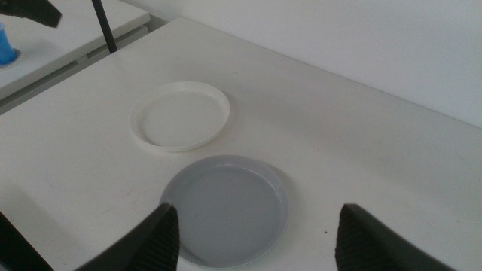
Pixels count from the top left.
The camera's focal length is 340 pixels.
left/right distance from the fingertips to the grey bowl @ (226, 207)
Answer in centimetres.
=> Something like 3.0 cm to the left.
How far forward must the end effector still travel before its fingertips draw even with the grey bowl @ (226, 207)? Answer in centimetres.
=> 32.8 cm along the approach axis.
